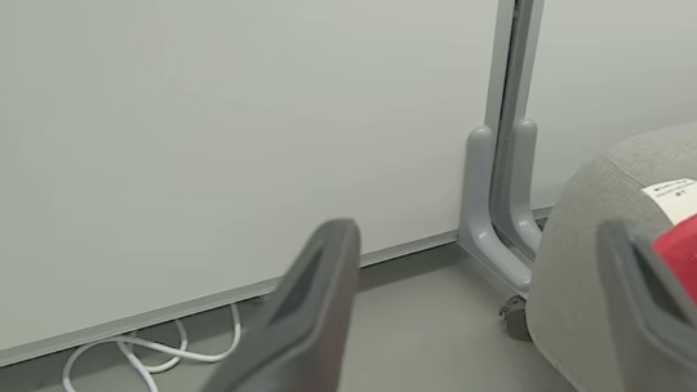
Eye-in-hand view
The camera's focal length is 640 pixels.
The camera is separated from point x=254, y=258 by 79.3 centimeters.
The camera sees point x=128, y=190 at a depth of 69.8 centimeters.
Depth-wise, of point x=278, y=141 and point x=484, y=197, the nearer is point x=278, y=141.
